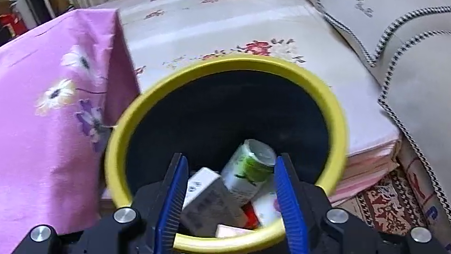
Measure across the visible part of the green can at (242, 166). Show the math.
Physical span ≈ 5.8 cm
Endpoints: (231, 156), (263, 184)
Span in the image = √((263 − 231)² + (184 − 156)²) = 43 px
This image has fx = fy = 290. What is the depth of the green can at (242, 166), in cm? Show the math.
Distance from the camera = focal length × physical span ÷ span in the image = 290 × 5.8 ÷ 43 = 39.1 cm
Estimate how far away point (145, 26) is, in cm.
165.4
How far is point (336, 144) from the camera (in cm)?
21.8
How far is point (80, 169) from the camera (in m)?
0.232
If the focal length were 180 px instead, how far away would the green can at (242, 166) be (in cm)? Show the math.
Distance from the camera = focal length × physical span ÷ span in the image = 180 × 5.8 ÷ 43 = 24.3 cm
